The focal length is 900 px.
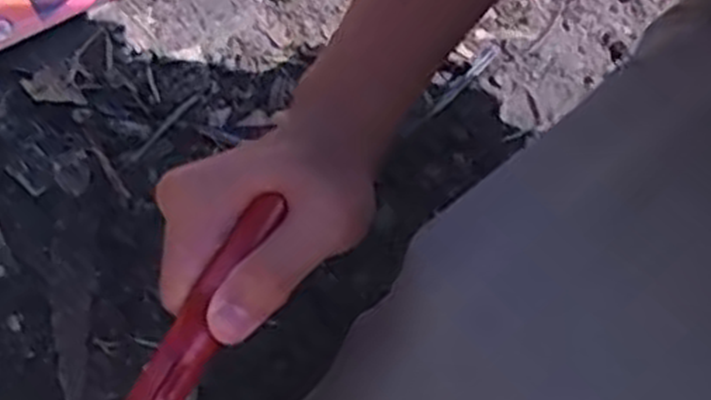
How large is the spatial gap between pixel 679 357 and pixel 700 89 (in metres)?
0.096

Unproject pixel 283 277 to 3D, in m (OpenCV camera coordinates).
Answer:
(-0.029, 0.029, 0.349)

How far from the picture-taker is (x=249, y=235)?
36.2cm

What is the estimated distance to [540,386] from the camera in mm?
338

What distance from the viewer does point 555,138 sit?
0.398m

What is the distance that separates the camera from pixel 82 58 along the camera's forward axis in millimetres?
643

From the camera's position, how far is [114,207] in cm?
61.5

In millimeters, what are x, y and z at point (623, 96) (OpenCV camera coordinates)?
(104, -43, 389)

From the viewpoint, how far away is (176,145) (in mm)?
650

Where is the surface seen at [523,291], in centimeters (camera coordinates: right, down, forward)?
(5.8, 3.2, 34.9)

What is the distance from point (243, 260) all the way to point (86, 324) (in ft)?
0.886

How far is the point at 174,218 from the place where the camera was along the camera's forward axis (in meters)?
0.365

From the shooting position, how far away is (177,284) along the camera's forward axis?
357 millimetres

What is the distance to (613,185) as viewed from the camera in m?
0.349
